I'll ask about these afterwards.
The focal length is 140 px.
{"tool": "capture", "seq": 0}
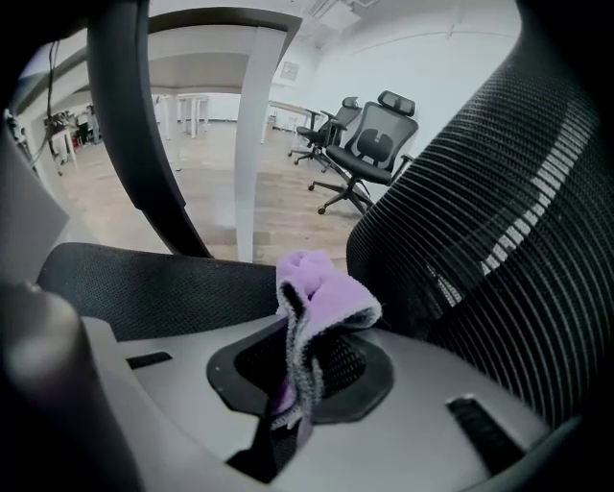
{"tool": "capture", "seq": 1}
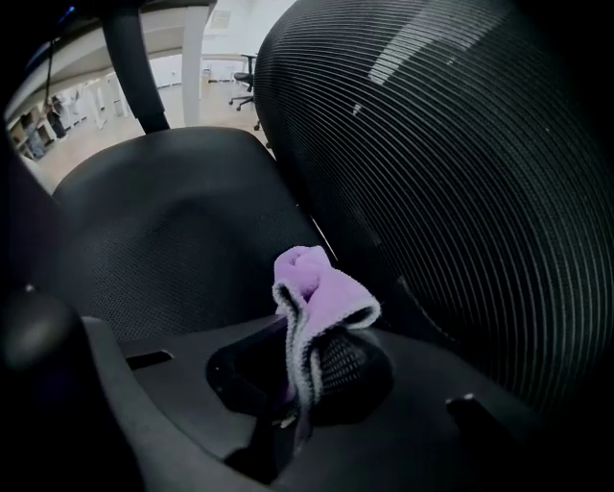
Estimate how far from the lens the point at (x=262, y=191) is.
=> 7.0 in
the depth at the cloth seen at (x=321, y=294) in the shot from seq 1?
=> 3.7 in
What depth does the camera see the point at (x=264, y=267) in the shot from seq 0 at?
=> 5.4 in
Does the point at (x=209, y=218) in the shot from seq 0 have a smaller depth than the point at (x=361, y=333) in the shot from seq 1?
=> no
